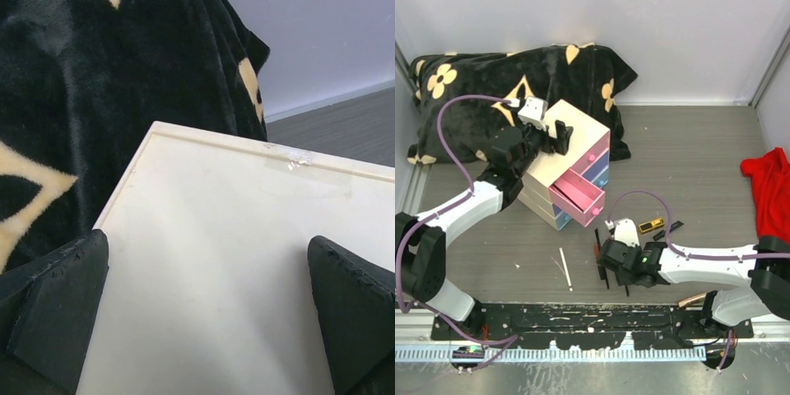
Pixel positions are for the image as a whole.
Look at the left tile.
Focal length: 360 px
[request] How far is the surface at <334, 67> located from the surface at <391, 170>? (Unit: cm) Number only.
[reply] 49.5
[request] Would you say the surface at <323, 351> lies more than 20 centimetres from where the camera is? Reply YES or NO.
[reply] NO
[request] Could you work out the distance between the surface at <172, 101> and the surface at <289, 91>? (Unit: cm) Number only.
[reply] 38.7
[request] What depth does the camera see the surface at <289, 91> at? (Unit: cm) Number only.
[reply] 59.3
